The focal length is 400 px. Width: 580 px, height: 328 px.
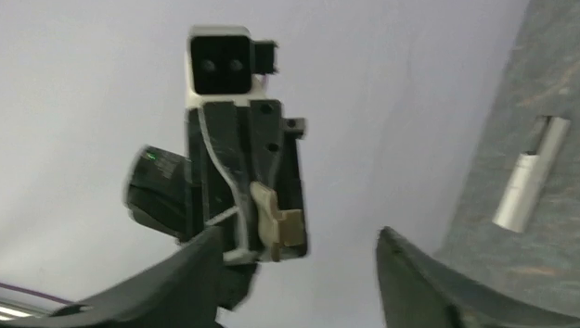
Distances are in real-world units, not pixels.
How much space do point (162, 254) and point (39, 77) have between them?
16.02 inches

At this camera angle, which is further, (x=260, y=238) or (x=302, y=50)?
(x=302, y=50)

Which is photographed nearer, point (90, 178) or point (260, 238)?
point (260, 238)

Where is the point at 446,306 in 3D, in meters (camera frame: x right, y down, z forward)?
(0.032, 0.029, 0.078)

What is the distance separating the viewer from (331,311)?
823 mm

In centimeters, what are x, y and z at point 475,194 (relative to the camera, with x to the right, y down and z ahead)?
(30.8, 5.0, 65.0)

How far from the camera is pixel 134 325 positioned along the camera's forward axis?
0.241 ft

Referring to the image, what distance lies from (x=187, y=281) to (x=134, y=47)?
2.463 ft

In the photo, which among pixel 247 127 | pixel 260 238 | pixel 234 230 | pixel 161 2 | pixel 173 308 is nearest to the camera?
pixel 173 308

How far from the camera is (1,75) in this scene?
2.542ft

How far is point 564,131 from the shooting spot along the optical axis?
480mm

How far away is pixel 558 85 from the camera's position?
0.525 meters

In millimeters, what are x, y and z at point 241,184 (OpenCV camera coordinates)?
(-23, 10, 194)

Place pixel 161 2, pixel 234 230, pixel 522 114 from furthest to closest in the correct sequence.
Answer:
1. pixel 161 2
2. pixel 522 114
3. pixel 234 230

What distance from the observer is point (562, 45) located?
54.4 centimetres

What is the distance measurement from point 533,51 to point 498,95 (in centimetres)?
8.9

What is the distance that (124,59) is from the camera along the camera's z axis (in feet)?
2.522

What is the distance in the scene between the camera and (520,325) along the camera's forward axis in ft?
0.182

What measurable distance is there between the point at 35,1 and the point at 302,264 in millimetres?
701

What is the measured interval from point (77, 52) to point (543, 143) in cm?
78.3

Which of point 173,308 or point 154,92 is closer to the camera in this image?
point 173,308

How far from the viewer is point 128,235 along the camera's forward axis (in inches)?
31.86

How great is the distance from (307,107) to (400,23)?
23.3 cm
